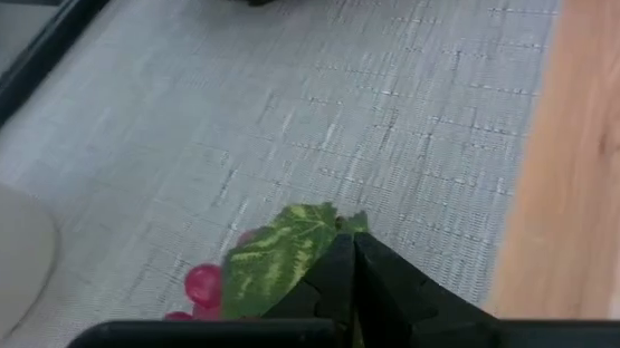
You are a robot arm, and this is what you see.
| the spot at pixel (173, 208) z-depth | 8.2 inches |
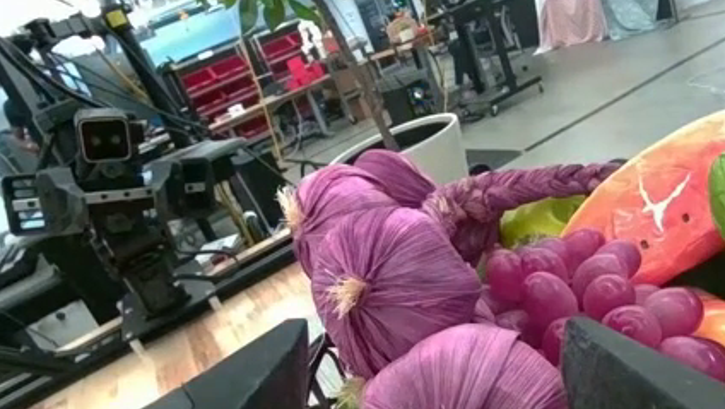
| the spot at pixel (472, 38) z-depth | 170.9 inches |
